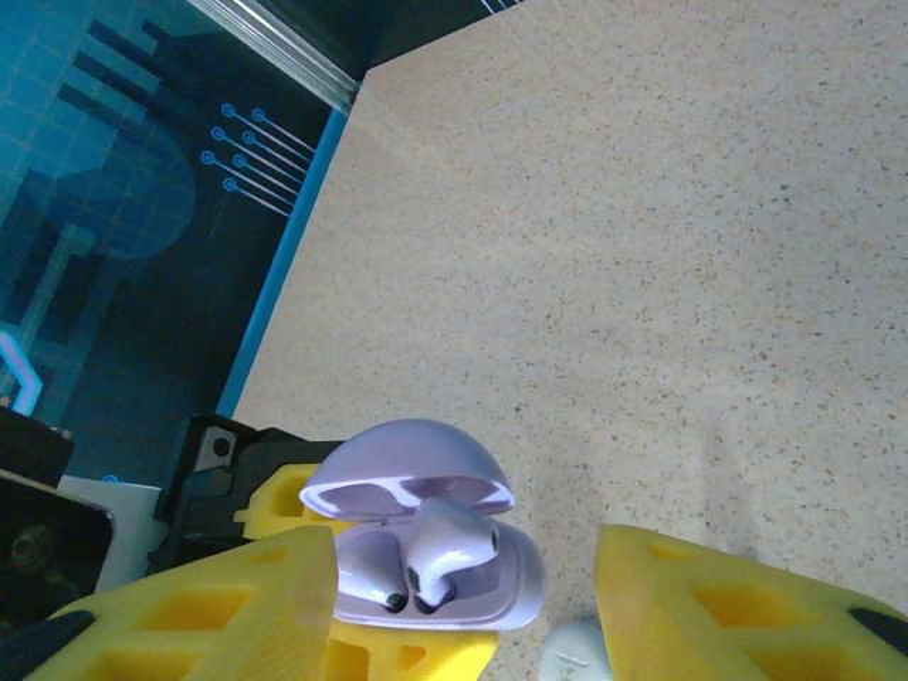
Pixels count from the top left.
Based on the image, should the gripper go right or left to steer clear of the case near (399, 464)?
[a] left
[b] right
b
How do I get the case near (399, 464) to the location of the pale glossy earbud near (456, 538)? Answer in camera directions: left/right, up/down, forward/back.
Right 0.4 inches, then down 0.5 inches, then back 0.2 inches
